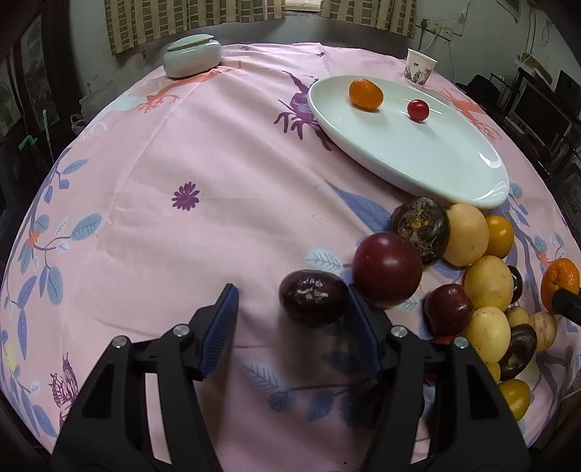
Q: Need depth of the paper cup at pixel (420, 67) from the camera. Measure in centimetres. No need to be exact.
A: About 32 centimetres.
Q: which one is more distant the cherry-red fruit at pixel (418, 109) or the round dark-red fruit at pixel (387, 267)
A: The cherry-red fruit.
Q: Tell me how far into the scene the tablecloth at pixel (203, 152) sits, measured from the camera. Measure in centimetres. No need to be exact.
A: About 19 centimetres.
Q: Which is closer to where the photo was taken from, the pale lidded jar at pixel (192, 55) or the dark wrinkled fruit at pixel (313, 295)?
A: The dark wrinkled fruit.
Q: How far off is the small orange at pixel (365, 94) from whoever took this picture? Measure in centimetres. No need to be exact.
A: About 22 centimetres.
Q: Can the hand, opened 7 centimetres, get around the dark wrinkled fruit at pixel (313, 295)? Reply YES or NO.
A: YES.
